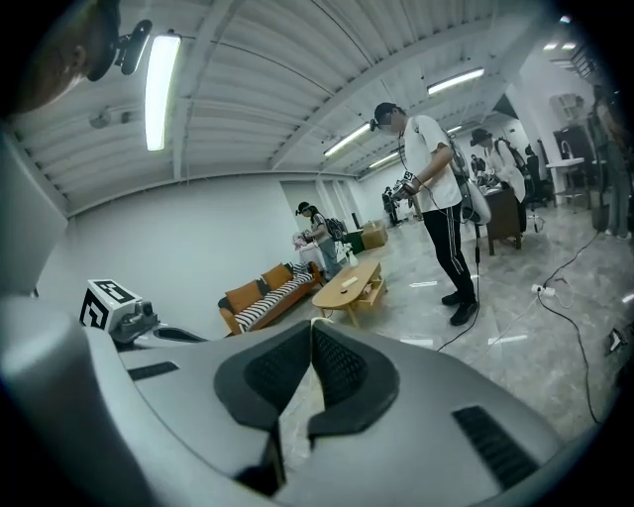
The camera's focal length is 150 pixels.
- The point at (371, 193) closer than the point at (327, 128)?
- nope
- Compute the depth of the point at (303, 291) in camera coordinates.
- The distance between the lens and the point at (303, 291) is 243 cm.
- quick q: the point at (280, 332) under 20 cm from the cam?
- yep
- Is it the point at (296, 262) or the point at (184, 229) that's farther from the camera?
- Between the point at (296, 262) and the point at (184, 229), the greater distance from the camera belongs to the point at (296, 262).
